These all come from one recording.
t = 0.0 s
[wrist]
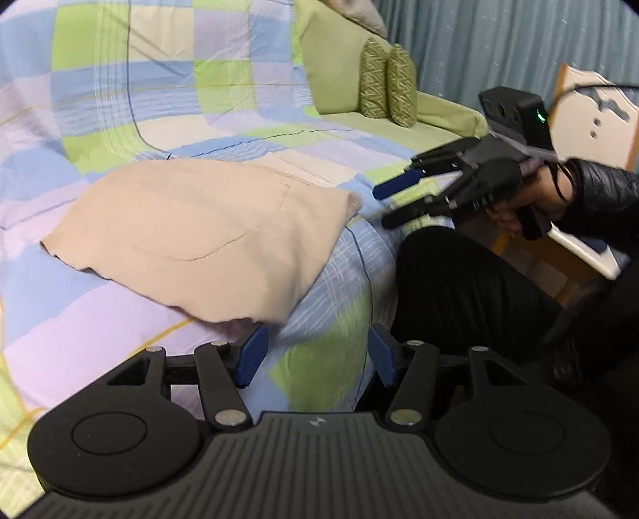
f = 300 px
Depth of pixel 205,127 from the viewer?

22.4 inches

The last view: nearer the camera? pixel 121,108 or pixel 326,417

pixel 326,417

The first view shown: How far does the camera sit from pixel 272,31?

25.2 inches

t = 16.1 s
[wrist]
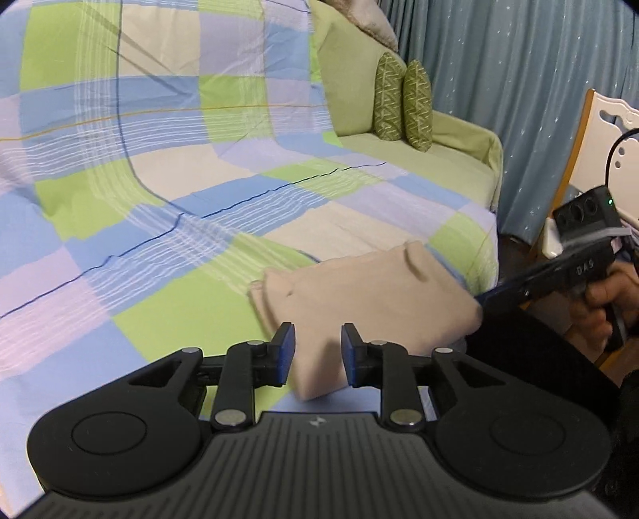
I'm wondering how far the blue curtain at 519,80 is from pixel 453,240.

55.8 inches

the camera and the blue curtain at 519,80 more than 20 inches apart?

yep

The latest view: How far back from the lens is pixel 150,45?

13.3 inches

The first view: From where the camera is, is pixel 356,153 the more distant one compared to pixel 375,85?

nope

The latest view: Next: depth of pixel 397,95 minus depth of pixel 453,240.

24.9 inches

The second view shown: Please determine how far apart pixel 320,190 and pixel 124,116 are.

13.6 inches

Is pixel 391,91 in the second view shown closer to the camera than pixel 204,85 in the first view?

nope

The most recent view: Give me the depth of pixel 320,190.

17.2 inches

